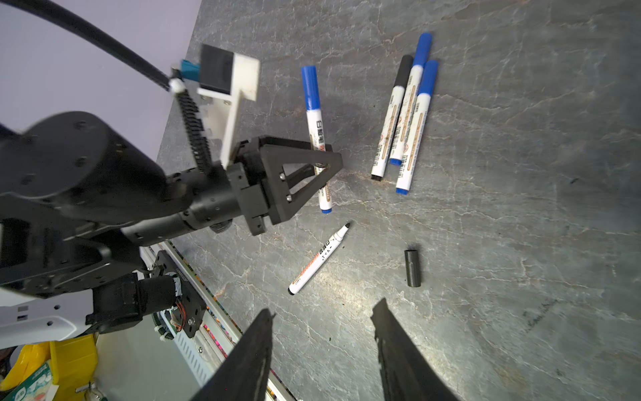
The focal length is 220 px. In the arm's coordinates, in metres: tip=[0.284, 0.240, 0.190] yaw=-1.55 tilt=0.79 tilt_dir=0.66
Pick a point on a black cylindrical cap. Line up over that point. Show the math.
Black cylindrical cap: at (412, 268)
Where the gripper would land: (404, 263)
Offset right in the picture ≈ 0.008 m
Offset up in the picture ≈ -0.003 m
Picture right, in the arm's axes = (cos(yaw), sin(yaw)) = (cos(-1.55), sin(-1.55)) = (0.021, -1.000)
Picture up, in the arm's axes = (-sin(yaw), cos(yaw)) = (1.000, 0.021)
Move = offset right × picture right + offset up × picture up = 0.008 × (0.021, -1.000) + (-0.003) × (1.000, 0.021) = (-0.003, -0.008) m
Target = tip + move = (0.284, 0.240) + (-0.003, -0.008) = (0.281, 0.232) m
Distance to move = √((-0.003)² + (-0.008)²) = 0.009 m
Lined up already (within 0.02 m)? 0.009 < 0.02, so yes
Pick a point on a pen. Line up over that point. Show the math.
Pen: at (406, 61)
Where the gripper would land: (404, 263)
Offset right in the picture ≈ 0.012 m
Offset up in the picture ≈ 0.210 m
Picture right, in the arm's axes = (cos(yaw), sin(yaw)) = (cos(-1.55), sin(-1.55)) = (0.021, -1.000)
Picture up, in the arm's axes = (-sin(yaw), cos(yaw)) = (1.000, 0.021)
Move = offset right × picture right + offset up × picture up = 0.012 × (0.021, -1.000) + 0.210 × (1.000, 0.021) = (0.210, -0.008) m
Target = tip + move = (0.284, 0.240) + (0.210, -0.008) = (0.494, 0.232) m
Distance to move = √(0.210² + (-0.008)²) = 0.210 m
Lined up already (within 0.02 m)? 0.210 ≥ 0.02, so no
